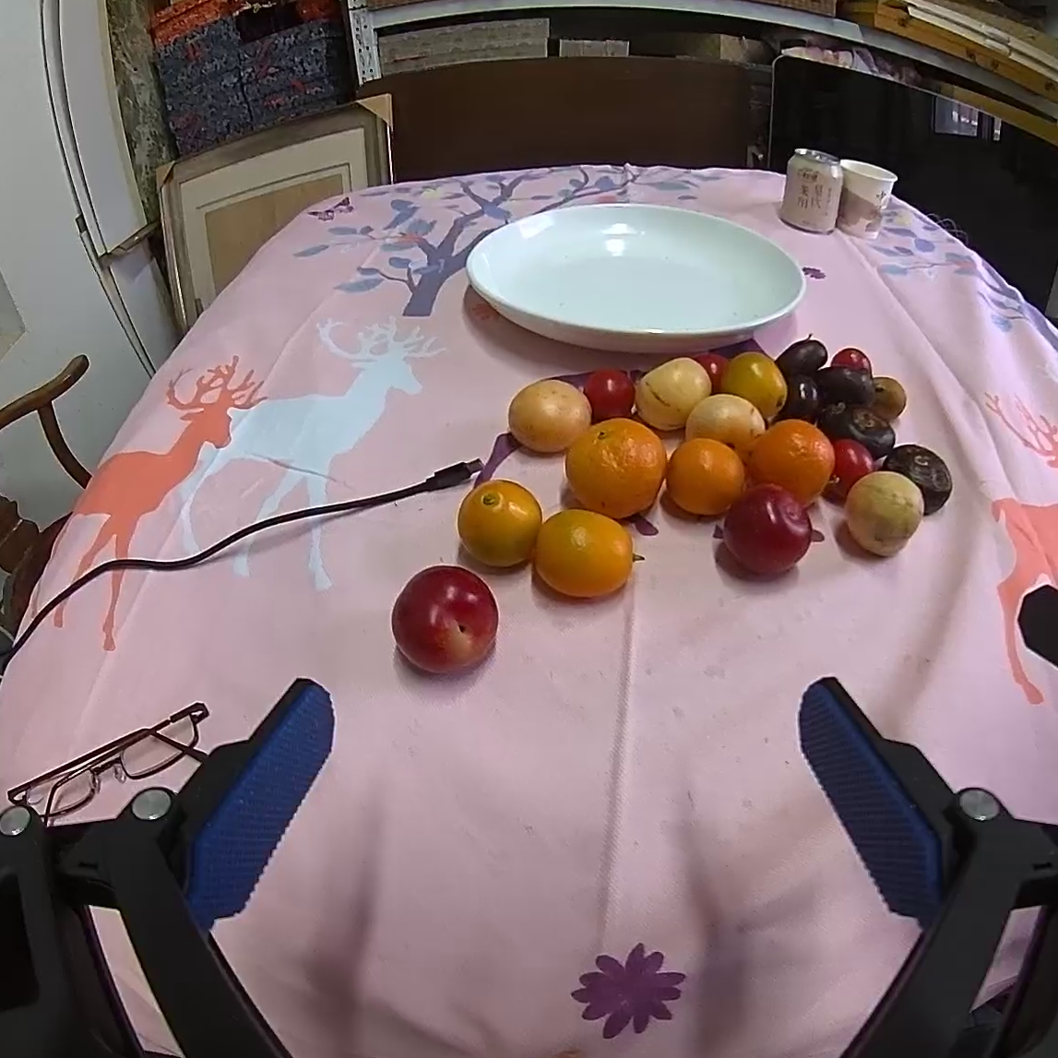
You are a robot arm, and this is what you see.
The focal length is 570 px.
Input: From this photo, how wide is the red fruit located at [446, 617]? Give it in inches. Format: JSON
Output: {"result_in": 1.6}
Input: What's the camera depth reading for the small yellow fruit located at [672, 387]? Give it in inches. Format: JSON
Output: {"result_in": 11.4}
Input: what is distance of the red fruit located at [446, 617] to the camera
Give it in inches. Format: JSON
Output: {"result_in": 8.0}
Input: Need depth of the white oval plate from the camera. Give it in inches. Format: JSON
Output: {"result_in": 17.1}
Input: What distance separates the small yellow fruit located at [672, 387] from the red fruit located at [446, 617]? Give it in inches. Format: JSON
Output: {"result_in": 6.7}
